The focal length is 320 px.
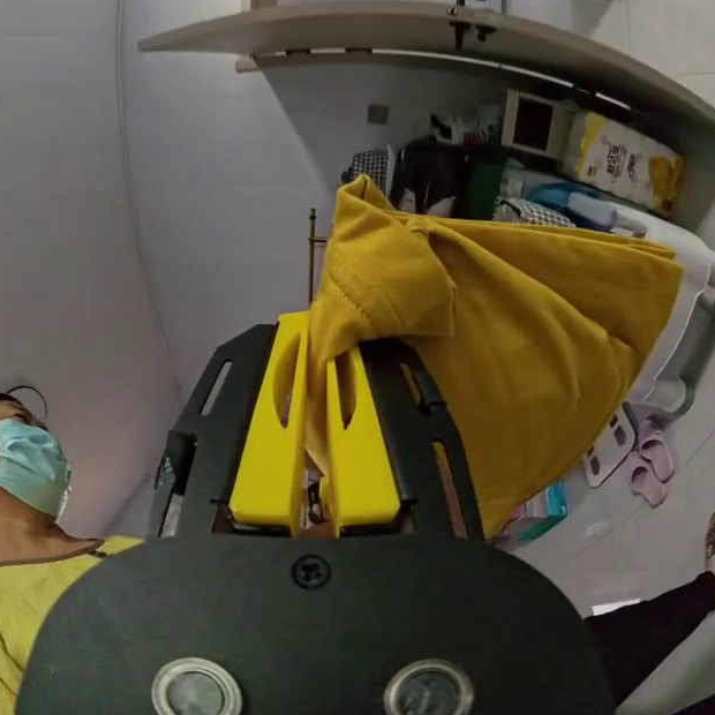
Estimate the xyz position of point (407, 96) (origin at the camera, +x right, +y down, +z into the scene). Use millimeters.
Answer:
(349, -1554, 1544)

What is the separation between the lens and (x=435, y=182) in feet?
4.401

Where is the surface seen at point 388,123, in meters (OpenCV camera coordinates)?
(0.224, -1.419, 1.661)

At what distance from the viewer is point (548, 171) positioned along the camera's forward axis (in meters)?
1.263

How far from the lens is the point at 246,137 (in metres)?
1.815

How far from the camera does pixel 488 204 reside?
127.0 centimetres

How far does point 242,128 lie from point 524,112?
5.835ft

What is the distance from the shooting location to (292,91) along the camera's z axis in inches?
63.35

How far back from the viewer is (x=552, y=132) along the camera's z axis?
1147mm

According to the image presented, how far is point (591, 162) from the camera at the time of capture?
106.6 cm

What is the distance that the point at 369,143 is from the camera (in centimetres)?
174.8

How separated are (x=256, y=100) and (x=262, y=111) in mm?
91

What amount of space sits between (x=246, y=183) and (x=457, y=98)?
5.049 ft

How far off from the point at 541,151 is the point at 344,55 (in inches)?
52.21

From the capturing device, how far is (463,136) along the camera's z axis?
50.76 inches

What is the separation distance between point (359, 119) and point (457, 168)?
0.818 meters

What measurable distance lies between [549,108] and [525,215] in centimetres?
67.1

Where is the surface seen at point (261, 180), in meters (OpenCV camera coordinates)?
(-0.661, -1.241, 1.980)
